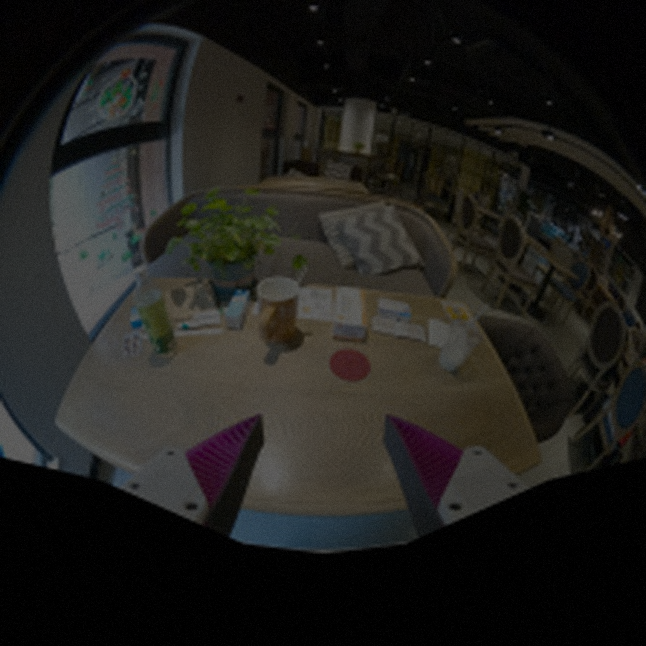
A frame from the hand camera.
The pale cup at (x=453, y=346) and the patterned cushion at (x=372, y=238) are ninety-five centimetres apart.
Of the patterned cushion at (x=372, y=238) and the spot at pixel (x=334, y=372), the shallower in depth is the spot at pixel (x=334, y=372).
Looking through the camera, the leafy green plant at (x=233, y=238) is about fifty-six centimetres away.
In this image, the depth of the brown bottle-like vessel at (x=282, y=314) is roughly fifty-one centimetres.
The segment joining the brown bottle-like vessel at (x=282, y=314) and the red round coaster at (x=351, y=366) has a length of nineteen centimetres.
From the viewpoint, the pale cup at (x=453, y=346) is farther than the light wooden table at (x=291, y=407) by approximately seven centimetres.
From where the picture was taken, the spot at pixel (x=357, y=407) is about forty-six centimetres away.
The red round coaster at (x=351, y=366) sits fifty-four centimetres from the camera.
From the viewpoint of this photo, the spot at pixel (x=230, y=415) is forty-two centimetres away.
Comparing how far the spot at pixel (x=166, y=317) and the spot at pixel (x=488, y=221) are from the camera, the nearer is the spot at pixel (x=166, y=317).
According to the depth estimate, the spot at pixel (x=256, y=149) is two hundred seventy-two centimetres from the camera.
